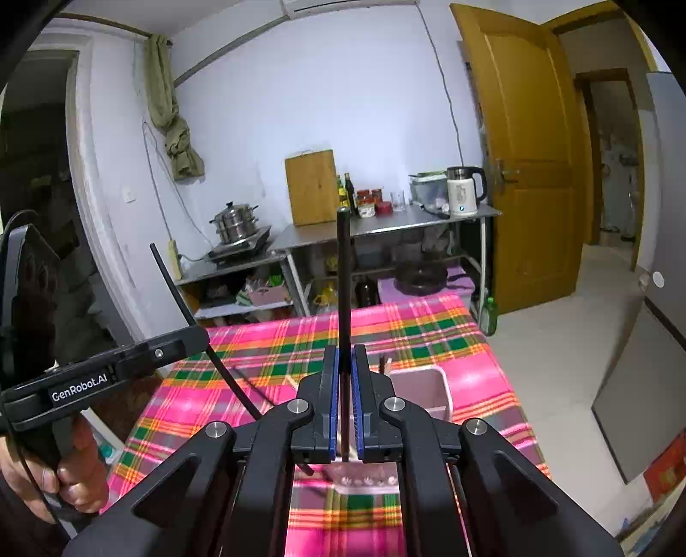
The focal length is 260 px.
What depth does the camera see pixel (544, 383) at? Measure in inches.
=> 38.4 inches
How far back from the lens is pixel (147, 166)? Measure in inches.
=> 44.4 inches
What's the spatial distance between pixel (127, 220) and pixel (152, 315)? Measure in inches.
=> 21.1 inches
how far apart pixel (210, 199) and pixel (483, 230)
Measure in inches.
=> 67.6 inches
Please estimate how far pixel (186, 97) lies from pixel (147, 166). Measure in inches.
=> 24.5 inches
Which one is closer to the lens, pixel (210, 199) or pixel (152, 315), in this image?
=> pixel (152, 315)
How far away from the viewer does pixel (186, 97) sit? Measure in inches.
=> 48.9 inches
